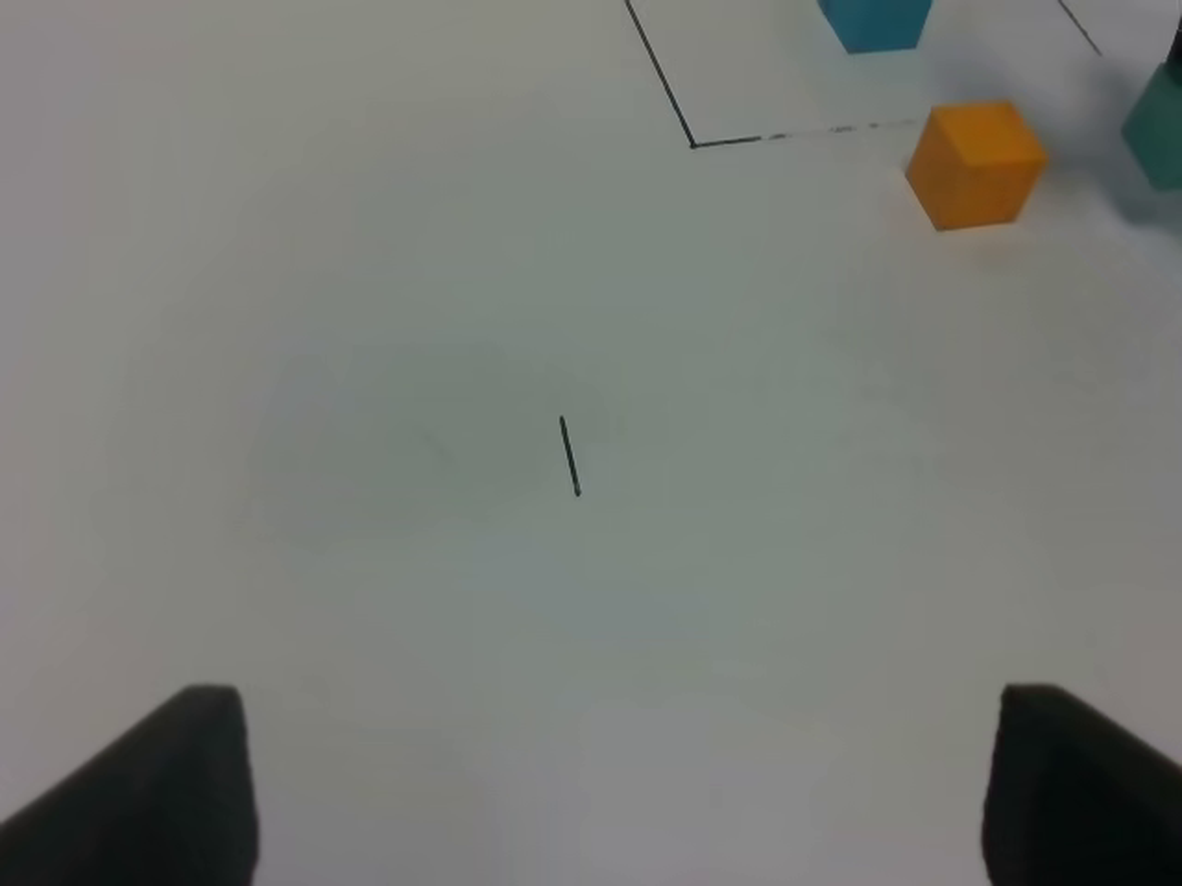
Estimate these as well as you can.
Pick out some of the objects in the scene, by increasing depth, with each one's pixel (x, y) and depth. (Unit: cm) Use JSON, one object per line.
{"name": "green cube", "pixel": [1153, 130], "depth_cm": 47.7}
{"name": "orange cube", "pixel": [972, 165], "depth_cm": 49.4}

